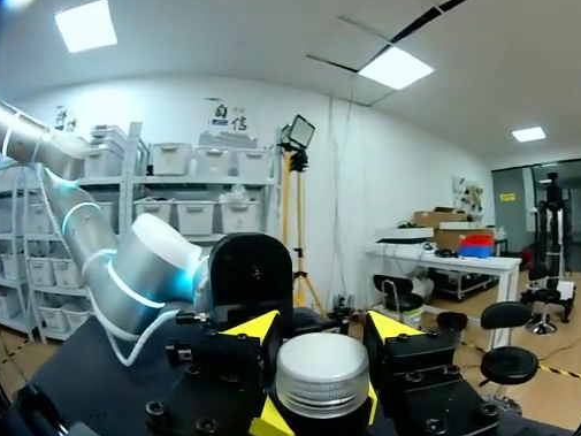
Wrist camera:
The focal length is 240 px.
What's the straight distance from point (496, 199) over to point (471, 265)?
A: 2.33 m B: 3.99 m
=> B
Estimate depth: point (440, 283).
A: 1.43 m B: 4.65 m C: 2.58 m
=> C
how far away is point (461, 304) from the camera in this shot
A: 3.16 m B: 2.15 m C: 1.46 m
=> B
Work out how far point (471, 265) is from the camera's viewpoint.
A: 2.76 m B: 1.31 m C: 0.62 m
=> B
